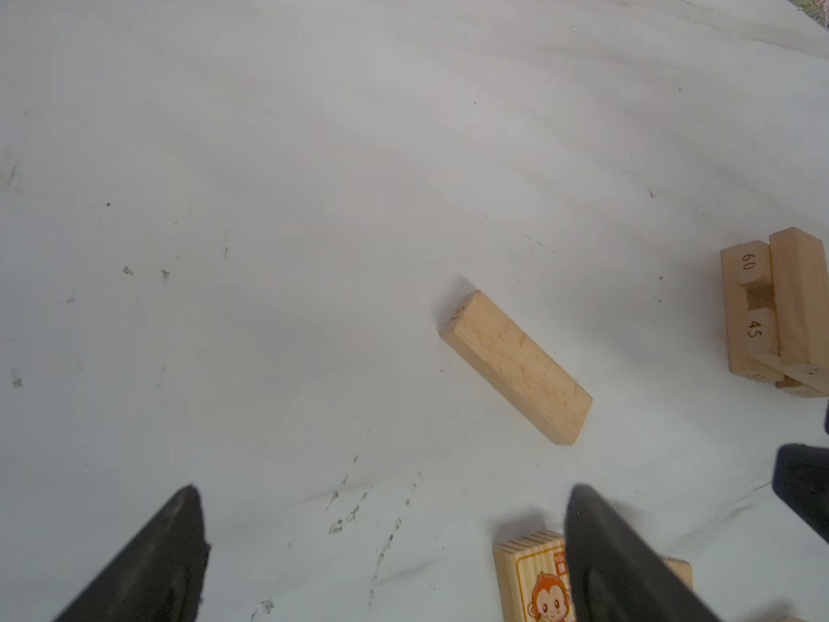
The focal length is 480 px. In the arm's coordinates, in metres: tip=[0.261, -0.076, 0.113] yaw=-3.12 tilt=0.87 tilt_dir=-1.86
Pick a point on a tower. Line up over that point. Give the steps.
Tower: at (783, 309)
Spot straight below the gripper: (289, 475)
Gap right in the image ≈ 0.263 m
Gap up in the image ≈ 0.072 m
Image right, in the arm's axes = (cos(yaw), sin(yaw)) = (cos(-3.12), sin(-3.12)) = (-1.000, -0.022)
Image up, in the arm's axes = (-sin(yaw), cos(yaw)) = (0.022, -1.000)
Move = gap right * image right + gap up * image up = 0.263 * (-1.000, -0.022) + 0.072 * (0.022, -1.000) = (-0.261, -0.078) m
Target = tip + move = (0.261, -0.076) + (-0.261, -0.078) = (0.000, -0.154) m
Length of the move = sqrt((-0.261)^2 + (-0.078)^2) = 0.272 m
Lined up already (within 0.02 m)? 0.272 >= 0.02, so no
